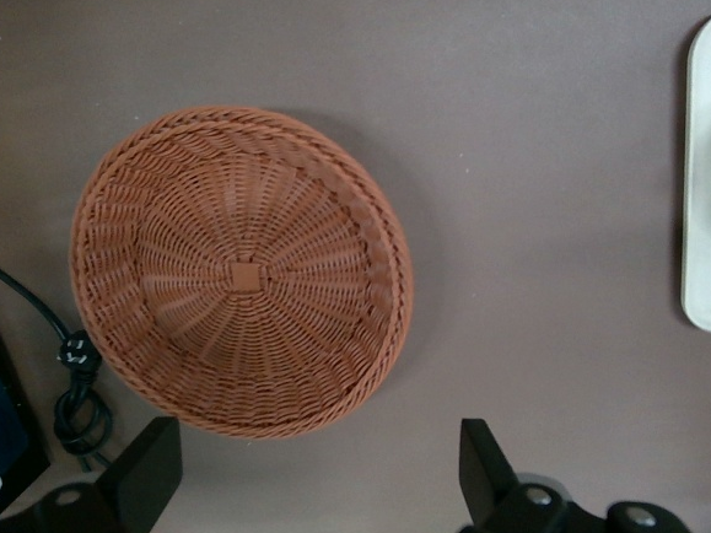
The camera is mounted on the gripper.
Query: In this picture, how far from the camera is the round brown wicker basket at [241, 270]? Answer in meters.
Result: Approx. 0.436 m
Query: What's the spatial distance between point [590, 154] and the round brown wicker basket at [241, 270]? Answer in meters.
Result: Approx. 0.319 m
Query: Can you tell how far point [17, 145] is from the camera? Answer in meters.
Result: Approx. 0.437 m
